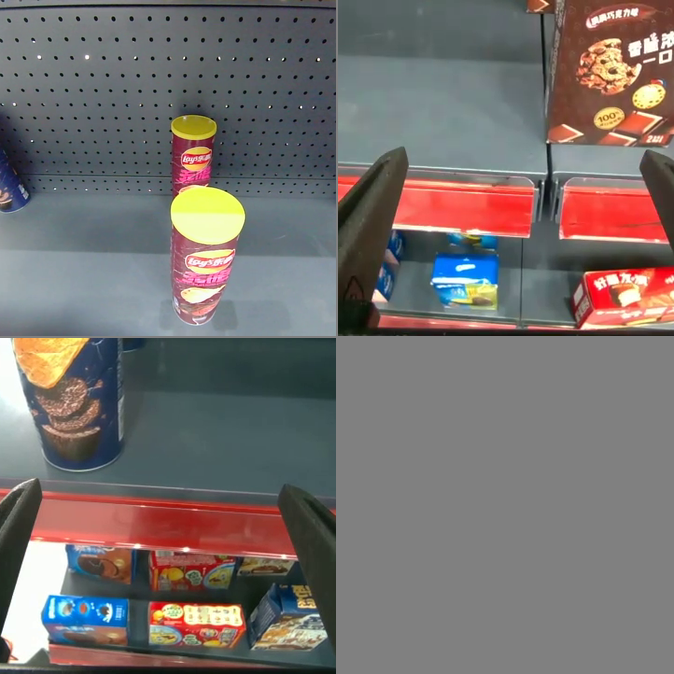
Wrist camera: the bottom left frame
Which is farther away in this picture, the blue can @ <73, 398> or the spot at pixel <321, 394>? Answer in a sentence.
The spot at pixel <321, 394> is the farther one.
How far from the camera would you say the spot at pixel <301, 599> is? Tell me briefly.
Estimated at 43.4 centimetres.
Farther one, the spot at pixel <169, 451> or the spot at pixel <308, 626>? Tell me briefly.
Probably the spot at pixel <308, 626>.
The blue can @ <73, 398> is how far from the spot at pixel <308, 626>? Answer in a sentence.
That's roughly 44.8 centimetres.
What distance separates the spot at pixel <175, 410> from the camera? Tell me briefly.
Roughly 27.8 centimetres.
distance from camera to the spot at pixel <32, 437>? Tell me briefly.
Roughly 24.2 centimetres.
